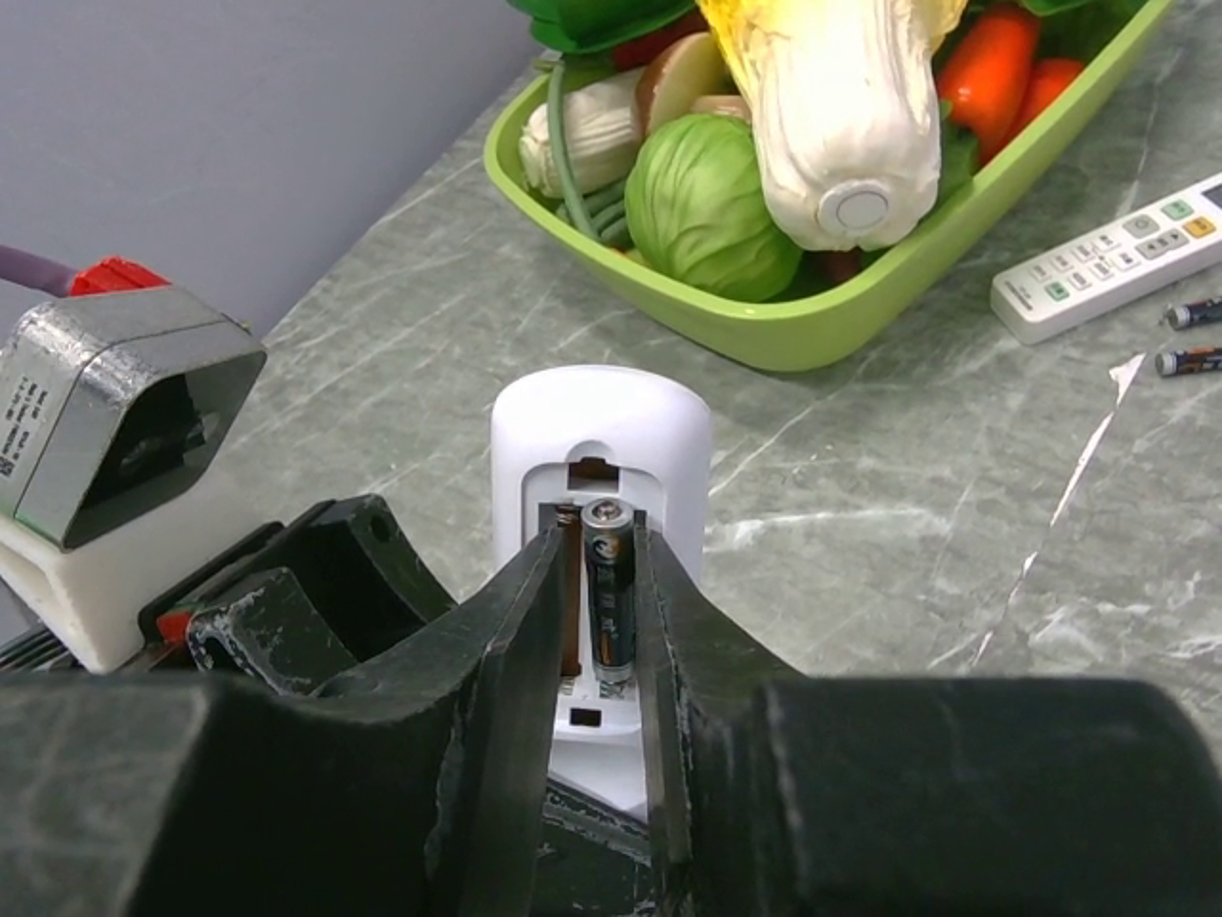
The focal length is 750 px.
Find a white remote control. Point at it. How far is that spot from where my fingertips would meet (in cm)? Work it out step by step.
Where the fingertips would meet: at (598, 548), depth ≈ 14.9 cm
White remote control: at (1169, 239), depth ≈ 34.7 cm
Forward = object depth - fingertip depth = 34.7 - 14.9 = 19.8 cm
Right of the fingertips ≈ 25.9 cm
Down from the fingertips ≈ -11.9 cm
Distance = √(forward² + right² + down²) = √(19.8² + 25.9² + (-11.9)²) = 34.7 cm
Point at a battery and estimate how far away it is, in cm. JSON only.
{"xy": [604, 516], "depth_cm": 14.9}
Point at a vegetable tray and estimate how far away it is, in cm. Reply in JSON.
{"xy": [795, 335], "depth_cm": 33.5}
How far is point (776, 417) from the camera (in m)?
0.386
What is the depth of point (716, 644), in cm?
8.8
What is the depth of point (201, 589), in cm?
15.2
